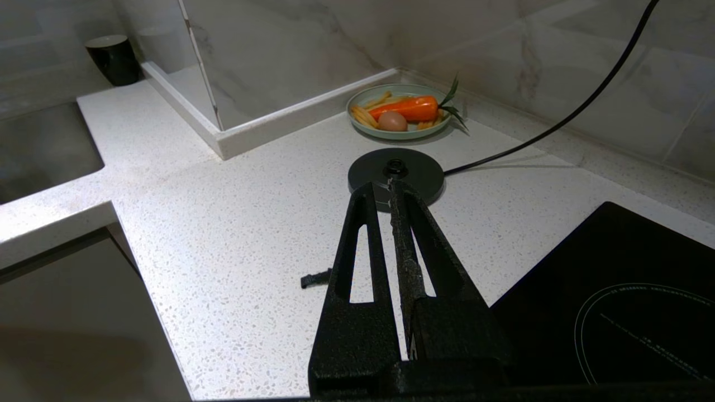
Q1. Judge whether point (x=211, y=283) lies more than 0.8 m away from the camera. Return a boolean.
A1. false

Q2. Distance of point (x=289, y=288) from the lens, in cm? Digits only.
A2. 39.4

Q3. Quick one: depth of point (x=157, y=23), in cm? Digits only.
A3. 60.4

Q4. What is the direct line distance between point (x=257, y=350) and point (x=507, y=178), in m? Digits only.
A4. 0.399

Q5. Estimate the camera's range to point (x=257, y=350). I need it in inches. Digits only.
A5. 13.4

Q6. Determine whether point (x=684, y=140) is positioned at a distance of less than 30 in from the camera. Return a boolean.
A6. true

